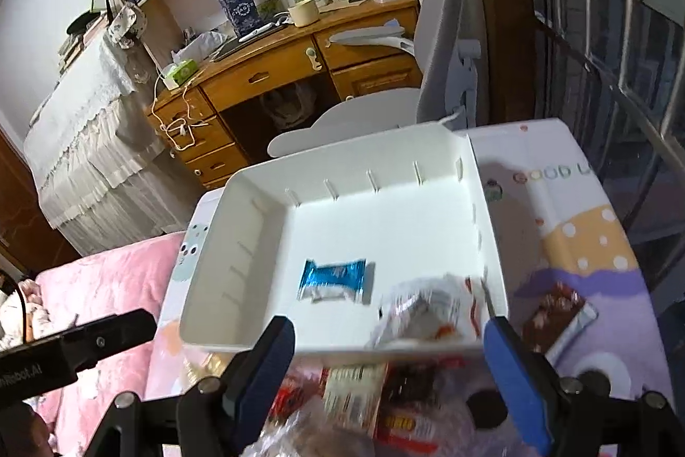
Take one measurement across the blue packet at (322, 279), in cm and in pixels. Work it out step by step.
Actual span ≈ 7.1 cm
Opposite edges: (300, 279), (363, 280)
Span in pixels = sqrt((363 - 300)^2 + (280 - 279)^2) = 63 px
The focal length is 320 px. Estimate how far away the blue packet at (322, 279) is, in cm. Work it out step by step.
Depth = focal length * actual span / span in pixels = 320 * 7.1 / 63 = 36.1 cm
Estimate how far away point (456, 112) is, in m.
0.575
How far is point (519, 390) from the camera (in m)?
0.078
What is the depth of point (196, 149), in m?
1.200
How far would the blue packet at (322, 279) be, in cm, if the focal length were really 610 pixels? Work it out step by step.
Depth = focal length * actual span / span in pixels = 610 * 7.1 / 63 = 68.7 cm
